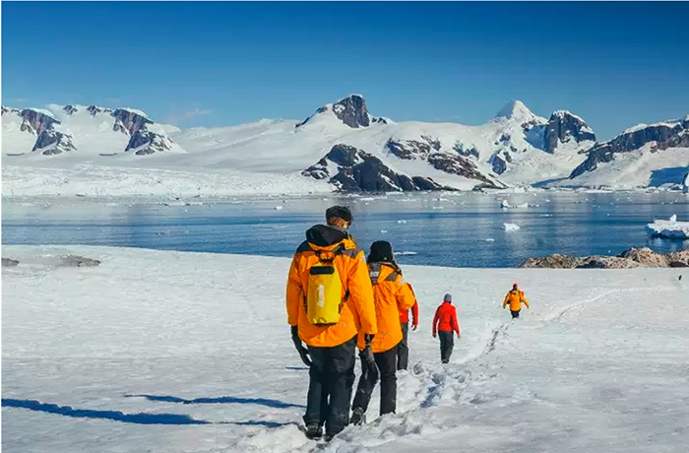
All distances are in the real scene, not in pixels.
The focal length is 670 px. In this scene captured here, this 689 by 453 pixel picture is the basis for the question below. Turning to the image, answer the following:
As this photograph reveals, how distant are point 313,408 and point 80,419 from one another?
9.14 ft

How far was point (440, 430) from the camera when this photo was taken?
627 centimetres

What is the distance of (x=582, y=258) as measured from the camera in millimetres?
37500

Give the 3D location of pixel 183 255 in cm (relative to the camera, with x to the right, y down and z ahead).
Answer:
(-726, 131, 3027)

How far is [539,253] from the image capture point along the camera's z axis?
50656 mm

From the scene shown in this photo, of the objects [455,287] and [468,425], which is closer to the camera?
[468,425]

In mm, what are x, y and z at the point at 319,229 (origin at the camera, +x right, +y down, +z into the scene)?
(-219, 30, 5867)

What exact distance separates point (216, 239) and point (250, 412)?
179 ft

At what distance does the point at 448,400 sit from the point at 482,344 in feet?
25.2

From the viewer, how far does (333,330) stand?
20.0 feet

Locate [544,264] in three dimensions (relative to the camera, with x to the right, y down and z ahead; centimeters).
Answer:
(1088, 206, 3647)

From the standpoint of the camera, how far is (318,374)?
6336 millimetres

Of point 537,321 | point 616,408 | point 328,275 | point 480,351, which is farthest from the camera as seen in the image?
point 537,321

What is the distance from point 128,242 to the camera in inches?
2345

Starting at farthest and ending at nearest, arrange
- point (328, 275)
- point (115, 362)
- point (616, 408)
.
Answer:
1. point (115, 362)
2. point (616, 408)
3. point (328, 275)

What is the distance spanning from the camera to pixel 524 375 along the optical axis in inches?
375

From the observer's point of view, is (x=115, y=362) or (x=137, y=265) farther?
(x=137, y=265)

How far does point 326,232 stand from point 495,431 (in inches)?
95.5

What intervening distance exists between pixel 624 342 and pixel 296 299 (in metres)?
11.4

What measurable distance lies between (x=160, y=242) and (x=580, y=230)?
43034 mm

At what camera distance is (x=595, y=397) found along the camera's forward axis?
7.59m

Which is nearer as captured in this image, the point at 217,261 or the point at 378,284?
the point at 378,284

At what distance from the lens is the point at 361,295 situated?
19.8ft
